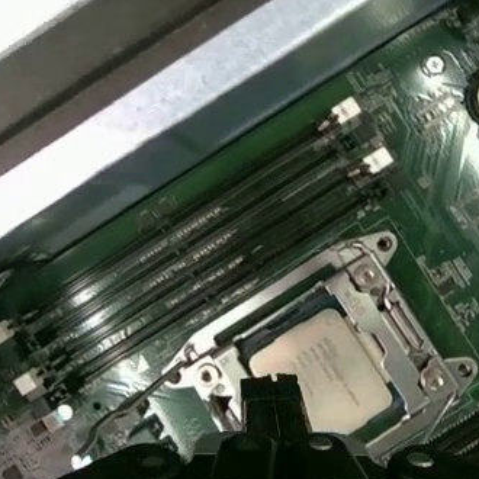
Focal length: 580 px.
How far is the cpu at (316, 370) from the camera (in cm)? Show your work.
True size ≈ 4.3 cm
Edge pixels: (288, 331), (358, 427)
Size in the image = √((358 - 288)² + (427 - 331)²) = 119 px
Depth = focal length × true size / size in the image = 580 × 4.3 / 119 = 21.0 cm
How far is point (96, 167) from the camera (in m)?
0.071
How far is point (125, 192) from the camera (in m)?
0.211
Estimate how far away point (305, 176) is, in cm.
21.4
